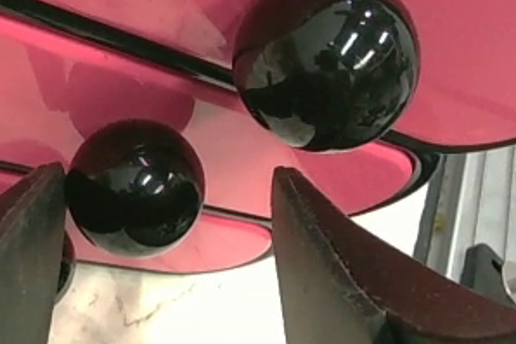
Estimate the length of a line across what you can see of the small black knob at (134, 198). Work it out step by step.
True size ≈ 2.9 cm
Endpoints: (134, 120), (134, 254)
Apparent size = 254 - 120 = 134 px
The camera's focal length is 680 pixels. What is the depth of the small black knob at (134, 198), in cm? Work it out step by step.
Depth = focal length * true size / apparent size = 680 * 2.9 / 134 = 14.7 cm
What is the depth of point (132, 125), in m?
0.15
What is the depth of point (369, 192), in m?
0.20
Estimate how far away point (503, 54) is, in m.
0.14
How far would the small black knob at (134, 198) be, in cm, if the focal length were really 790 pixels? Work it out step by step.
Depth = focal length * true size / apparent size = 790 * 2.9 / 134 = 17.1 cm
